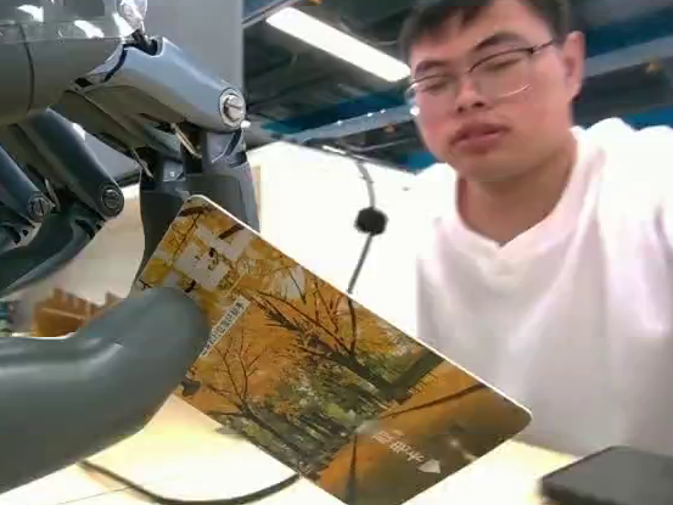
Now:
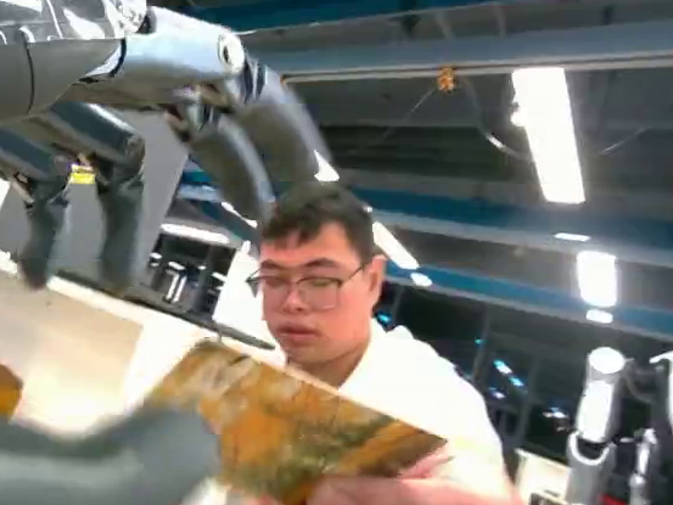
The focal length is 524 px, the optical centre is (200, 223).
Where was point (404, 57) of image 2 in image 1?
out of view
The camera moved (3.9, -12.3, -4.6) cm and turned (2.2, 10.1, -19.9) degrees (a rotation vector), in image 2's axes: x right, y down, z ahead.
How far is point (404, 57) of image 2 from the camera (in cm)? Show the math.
In image 1: out of view, so can't triangulate
Estimated depth ≈ 231.9 cm
